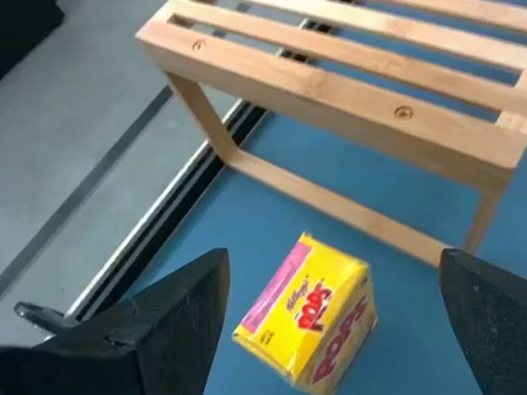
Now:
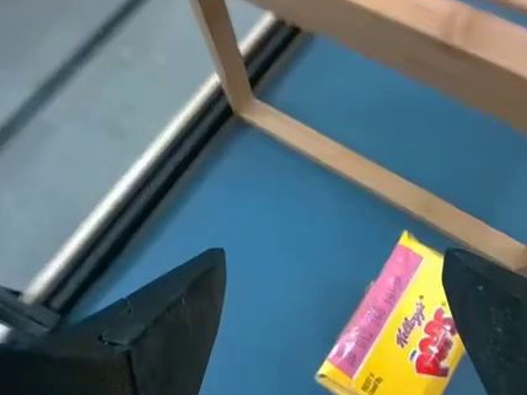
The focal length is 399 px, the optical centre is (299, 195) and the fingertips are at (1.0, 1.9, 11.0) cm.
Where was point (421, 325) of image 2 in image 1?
[305, 295]
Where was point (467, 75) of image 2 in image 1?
[327, 116]
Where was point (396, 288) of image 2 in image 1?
[290, 271]
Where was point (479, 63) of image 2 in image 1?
[326, 107]
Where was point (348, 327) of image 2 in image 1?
[257, 300]
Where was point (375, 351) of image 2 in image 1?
[270, 314]
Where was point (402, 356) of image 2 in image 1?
[289, 317]
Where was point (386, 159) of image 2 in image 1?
[344, 188]
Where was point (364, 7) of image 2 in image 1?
[255, 79]
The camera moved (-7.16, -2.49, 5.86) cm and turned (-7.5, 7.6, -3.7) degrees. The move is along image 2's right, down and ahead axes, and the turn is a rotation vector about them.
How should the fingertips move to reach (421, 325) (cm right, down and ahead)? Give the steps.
Same point in image 1: (305, 295)
Lens distortion: small
With the camera's turn undone = (305, 295) rotated by (7.5, -7.6, 3.7) degrees = (248, 240)
Disparity in x = 248 - 421 = -173 px
Pixels from centre = 248 - 299 = -51 px
Depth = (focal length * move right - pixels from centre * move ahead) / disparity = (399 * (-7.16) - (-51) * 5.86) / (-173) = (-2856.84 - (-298.86)) / (-173) = -2557.98 / (-173) = 14.8 cm
Right of the camera = (x - centre x) * depth / focal length = (421 - 299) * 14.8 / 399 = 4.5 cm
Down from the camera = (y - centre y) * depth / focal length = (325 - 195) * 14.8 / 399 = 4.8 cm
Offset = (right, down, depth) - fingertips = (4.5, 4.8, 14.8) - (1.0, 1.9, 11.0) = (3.5, 2.9, 3.8) cm
Between the fingers? no
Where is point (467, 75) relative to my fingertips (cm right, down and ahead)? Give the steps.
Same point in image 1: (327, 116)
Lens distortion: small
With the camera's turn undone = (327, 116) rotated by (7.5, -7.6, 3.7) degrees = (281, 60)
Disparity in x = 281 - 467 = -186 px
Pixels from centre = 281 - 299 = -18 px
Depth = (focal length * move right - pixels from centre * move ahead) / disparity = (399 * (-7.16) - (-18) * 5.86) / (-186) = (-2856.84 - (-105.48)) / (-186) = -2751.36 / (-186) = 14.8 cm
Right of the camera = (x - centre x) * depth / focal length = (467 - 299) * 14.8 / 399 = 6.2 cm
Down from the camera = (y - centre y) * depth / focal length = (75 - 195) * 14.8 / 399 = -4.5 cm
Offset = (right, down, depth) - fingertips = (6.2, -4.5, 14.8) - (1.0, 1.9, 11.0) = (5.2, -6.4, 3.8) cm
Between the fingers? no
